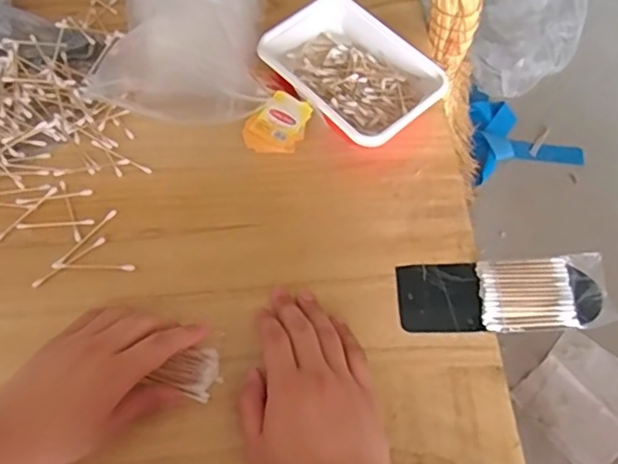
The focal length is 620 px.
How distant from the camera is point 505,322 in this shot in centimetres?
50.2

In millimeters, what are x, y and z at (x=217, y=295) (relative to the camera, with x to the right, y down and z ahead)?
(-79, 54, 530)

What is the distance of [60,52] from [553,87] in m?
0.918

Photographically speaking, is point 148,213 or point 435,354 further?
point 148,213

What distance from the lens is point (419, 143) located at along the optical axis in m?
0.583

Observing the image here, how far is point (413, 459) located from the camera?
0.463 m

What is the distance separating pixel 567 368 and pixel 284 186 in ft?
2.074

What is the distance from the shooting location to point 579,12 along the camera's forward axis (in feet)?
4.125

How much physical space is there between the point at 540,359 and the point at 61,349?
768mm

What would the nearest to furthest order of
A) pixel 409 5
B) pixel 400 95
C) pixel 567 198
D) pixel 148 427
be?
pixel 148 427, pixel 400 95, pixel 409 5, pixel 567 198

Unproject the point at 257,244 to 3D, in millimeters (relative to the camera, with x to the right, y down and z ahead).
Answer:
(-46, 11, 549)

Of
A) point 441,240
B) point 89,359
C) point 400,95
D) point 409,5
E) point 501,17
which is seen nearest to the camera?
point 89,359

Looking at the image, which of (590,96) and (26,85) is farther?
(590,96)

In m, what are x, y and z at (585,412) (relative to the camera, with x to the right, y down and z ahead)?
(0.410, 0.268, 0.944)

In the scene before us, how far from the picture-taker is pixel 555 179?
3.630 ft

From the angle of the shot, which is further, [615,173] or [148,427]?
[615,173]

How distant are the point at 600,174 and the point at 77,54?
2.942 feet

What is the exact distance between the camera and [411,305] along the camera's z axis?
517 mm

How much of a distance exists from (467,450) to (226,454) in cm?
17.8

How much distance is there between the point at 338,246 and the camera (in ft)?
1.779

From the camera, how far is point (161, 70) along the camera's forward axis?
587 millimetres

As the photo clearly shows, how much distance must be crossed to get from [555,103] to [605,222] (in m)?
0.250

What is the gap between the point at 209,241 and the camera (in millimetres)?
550
